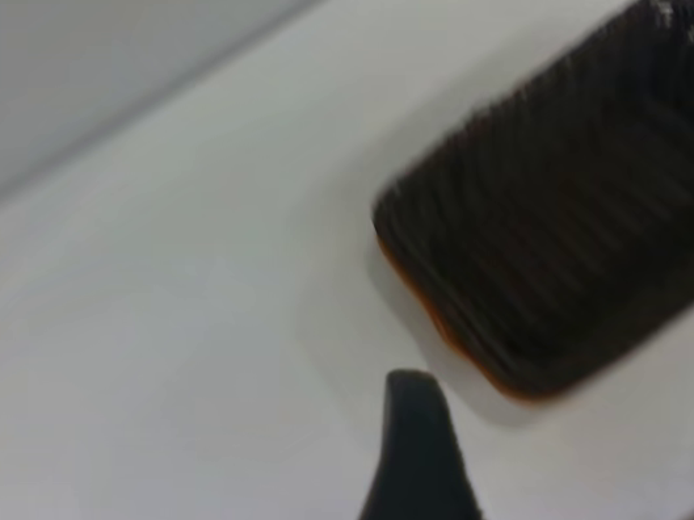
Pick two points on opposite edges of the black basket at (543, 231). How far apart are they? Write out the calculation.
True size ~ 21.4 cm
Opposite edges: (517, 88), (675, 313)
Apparent size = sqrt((675 - 517)**2 + (313 - 88)**2) = 275 px
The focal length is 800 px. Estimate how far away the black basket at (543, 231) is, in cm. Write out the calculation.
Depth = focal length * true size / apparent size = 800 * 21.4 / 275 = 62.3 cm
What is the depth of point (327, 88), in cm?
77.9
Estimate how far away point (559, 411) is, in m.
0.64
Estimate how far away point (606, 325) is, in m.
0.57
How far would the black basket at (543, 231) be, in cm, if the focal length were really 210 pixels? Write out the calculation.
Depth = focal length * true size / apparent size = 210 * 21.4 / 275 = 16.3 cm
